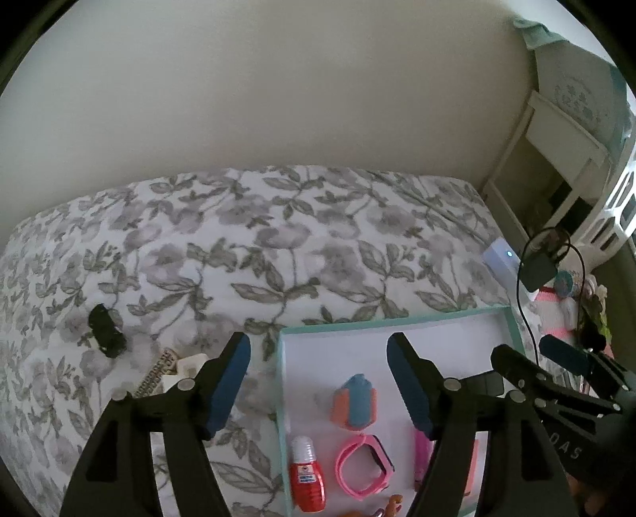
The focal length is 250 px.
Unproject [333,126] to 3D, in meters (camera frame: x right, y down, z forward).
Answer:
(0.028, -0.256, 0.371)

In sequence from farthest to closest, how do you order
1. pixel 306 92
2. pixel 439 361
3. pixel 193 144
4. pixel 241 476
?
pixel 193 144 → pixel 306 92 → pixel 439 361 → pixel 241 476

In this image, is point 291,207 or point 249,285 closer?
point 249,285

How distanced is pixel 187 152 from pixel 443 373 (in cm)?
51.7

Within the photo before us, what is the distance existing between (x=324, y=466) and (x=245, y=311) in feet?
0.57

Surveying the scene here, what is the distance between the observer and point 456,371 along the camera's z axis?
22.7cm

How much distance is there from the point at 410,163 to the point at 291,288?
373 millimetres

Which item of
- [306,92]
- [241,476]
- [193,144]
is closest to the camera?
[241,476]

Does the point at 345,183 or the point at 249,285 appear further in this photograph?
the point at 345,183

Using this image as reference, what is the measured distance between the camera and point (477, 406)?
62 millimetres

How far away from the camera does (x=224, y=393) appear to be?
0.255ft

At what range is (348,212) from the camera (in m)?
0.34

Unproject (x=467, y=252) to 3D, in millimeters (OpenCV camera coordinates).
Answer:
(231, -32, 325)

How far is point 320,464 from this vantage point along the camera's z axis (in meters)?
0.17

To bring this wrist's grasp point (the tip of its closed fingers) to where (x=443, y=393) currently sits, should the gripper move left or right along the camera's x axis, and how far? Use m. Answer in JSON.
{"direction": "right", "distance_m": 0.044}

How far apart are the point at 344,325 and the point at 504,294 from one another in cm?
27.1

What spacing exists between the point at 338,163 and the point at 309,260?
0.26 meters

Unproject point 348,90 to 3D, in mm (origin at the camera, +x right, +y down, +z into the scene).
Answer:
(51, -300, 316)

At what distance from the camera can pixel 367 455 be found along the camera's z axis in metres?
0.18

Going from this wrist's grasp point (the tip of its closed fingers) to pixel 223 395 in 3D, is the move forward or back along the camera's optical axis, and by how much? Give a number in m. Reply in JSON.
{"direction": "back", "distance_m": 0.054}

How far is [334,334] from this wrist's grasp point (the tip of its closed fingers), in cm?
10.6

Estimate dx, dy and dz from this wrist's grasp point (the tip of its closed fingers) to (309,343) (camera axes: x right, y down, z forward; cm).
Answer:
(-0.8, 3.3, 10.3)

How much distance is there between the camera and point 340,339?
238 millimetres

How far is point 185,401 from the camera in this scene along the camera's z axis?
65 millimetres

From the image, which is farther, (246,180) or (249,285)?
(246,180)

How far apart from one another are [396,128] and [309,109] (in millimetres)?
164

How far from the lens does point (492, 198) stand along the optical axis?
0.46 metres
